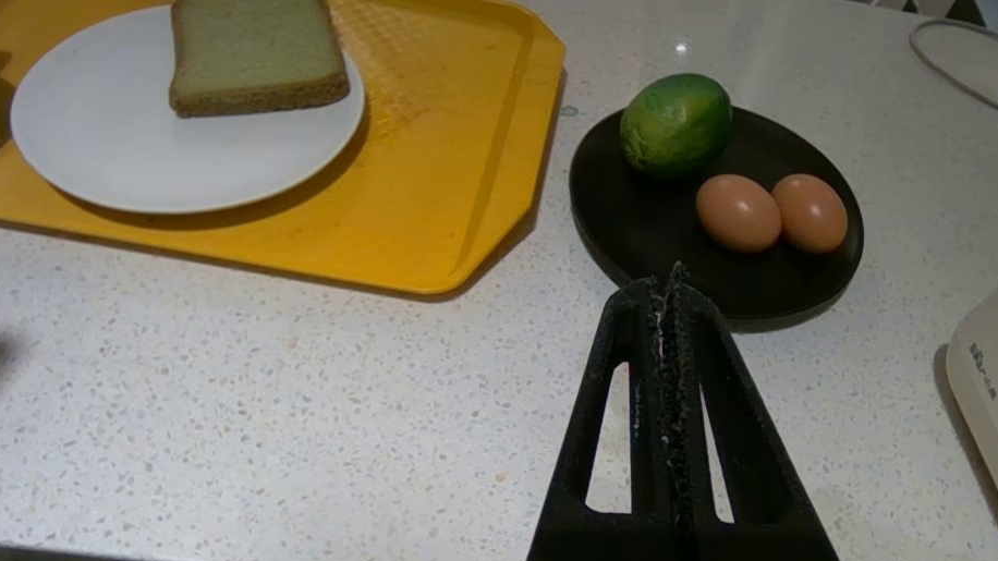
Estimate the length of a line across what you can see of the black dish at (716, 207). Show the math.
True size ~ 20.1 cm
Opposite edges: (574, 160), (860, 255)
Size in the image = sqrt((860 - 574)**2 + (255 - 160)**2) = 301 px
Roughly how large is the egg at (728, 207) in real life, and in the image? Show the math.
True size ~ 5.8 cm
Opposite edges: (697, 192), (780, 234)
Size in the image = sqrt((780 - 697)**2 + (234 - 192)**2) = 93 px
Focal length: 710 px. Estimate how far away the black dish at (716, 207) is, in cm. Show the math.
Distance = focal length * true size / size in the image = 710 * 20.1 / 301 = 47.4 cm
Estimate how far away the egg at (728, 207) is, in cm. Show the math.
Distance = focal length * true size / size in the image = 710 * 5.8 / 93 = 44.3 cm
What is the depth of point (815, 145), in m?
0.552
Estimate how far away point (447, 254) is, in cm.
43.6
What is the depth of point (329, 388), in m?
0.377
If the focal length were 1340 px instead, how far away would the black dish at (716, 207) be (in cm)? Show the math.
Distance = focal length * true size / size in the image = 1340 * 20.1 / 301 = 89.5 cm
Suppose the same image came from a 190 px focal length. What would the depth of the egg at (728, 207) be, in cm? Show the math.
Distance = focal length * true size / size in the image = 190 * 5.8 / 93 = 11.8 cm
